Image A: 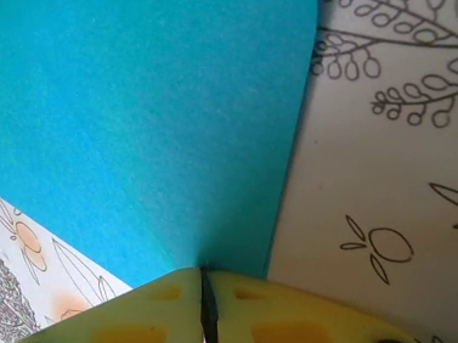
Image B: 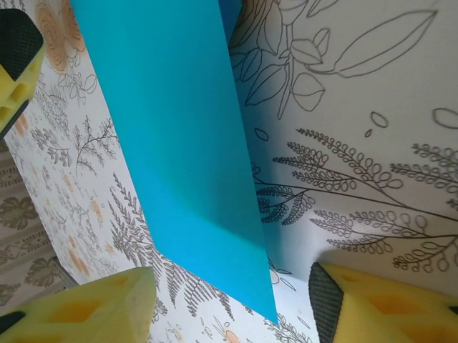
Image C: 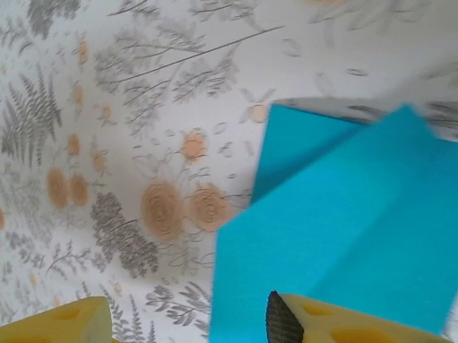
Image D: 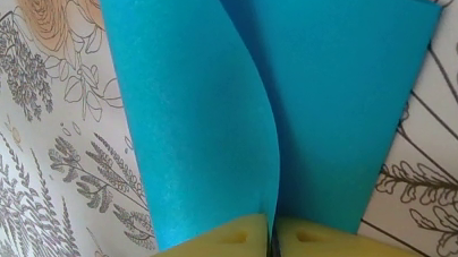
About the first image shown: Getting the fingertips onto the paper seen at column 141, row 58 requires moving 0 inches to the left, 2 inches up and 0 inches forward.
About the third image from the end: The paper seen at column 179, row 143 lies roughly 2 inches from the fingertips.
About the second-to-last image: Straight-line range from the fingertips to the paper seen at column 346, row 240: 3 inches.
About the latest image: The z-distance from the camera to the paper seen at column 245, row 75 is 3 inches.
